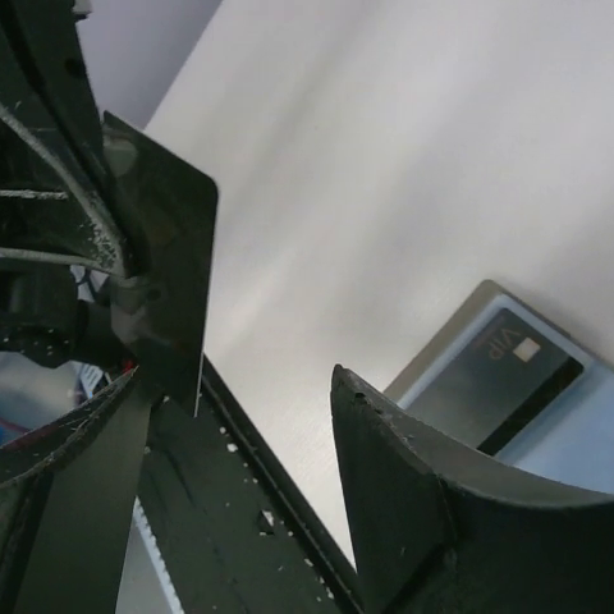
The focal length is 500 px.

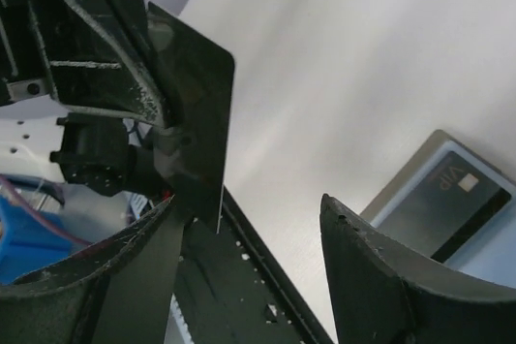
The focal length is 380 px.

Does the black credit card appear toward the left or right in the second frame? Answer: right
